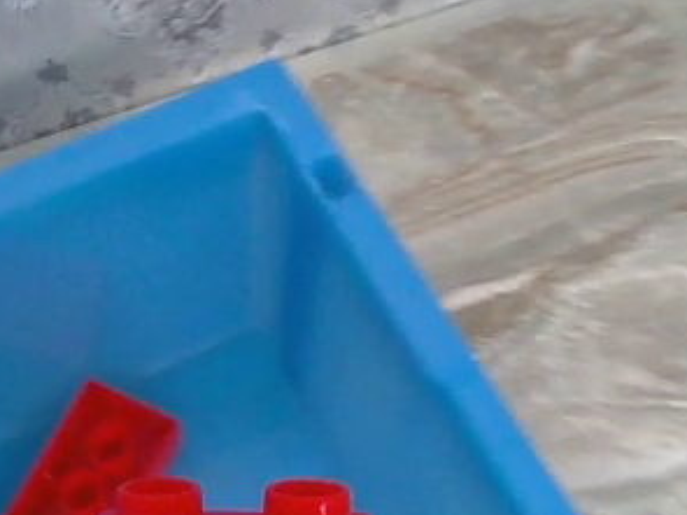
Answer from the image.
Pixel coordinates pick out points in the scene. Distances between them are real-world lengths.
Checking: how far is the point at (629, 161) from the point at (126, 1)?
193 millimeters.
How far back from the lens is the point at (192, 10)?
346 millimeters.
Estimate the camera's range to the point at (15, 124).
351 millimeters.
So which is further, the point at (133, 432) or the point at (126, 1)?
The point at (126, 1).
